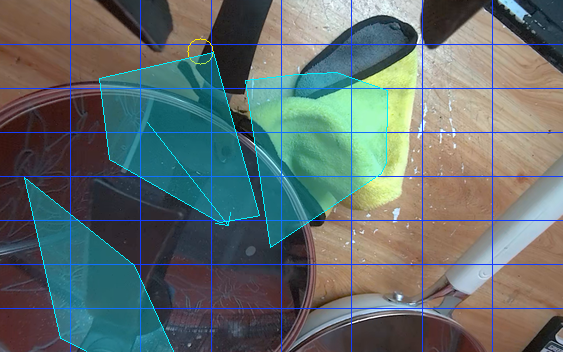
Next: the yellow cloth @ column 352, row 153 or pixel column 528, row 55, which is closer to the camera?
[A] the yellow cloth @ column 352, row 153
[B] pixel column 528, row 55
[A]
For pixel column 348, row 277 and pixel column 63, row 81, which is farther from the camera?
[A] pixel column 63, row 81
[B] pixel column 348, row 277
[B]
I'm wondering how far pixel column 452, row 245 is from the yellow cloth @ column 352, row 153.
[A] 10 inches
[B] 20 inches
[A]
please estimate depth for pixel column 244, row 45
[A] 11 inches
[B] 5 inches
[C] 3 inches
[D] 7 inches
[D]
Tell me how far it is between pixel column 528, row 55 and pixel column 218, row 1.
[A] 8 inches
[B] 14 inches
[B]
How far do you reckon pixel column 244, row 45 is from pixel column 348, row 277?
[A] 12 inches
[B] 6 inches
[A]
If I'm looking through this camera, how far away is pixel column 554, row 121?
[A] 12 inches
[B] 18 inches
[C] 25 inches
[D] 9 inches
[A]
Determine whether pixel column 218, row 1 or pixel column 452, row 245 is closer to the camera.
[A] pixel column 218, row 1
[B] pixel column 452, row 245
[A]
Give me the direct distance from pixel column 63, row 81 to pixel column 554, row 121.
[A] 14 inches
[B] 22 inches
[B]
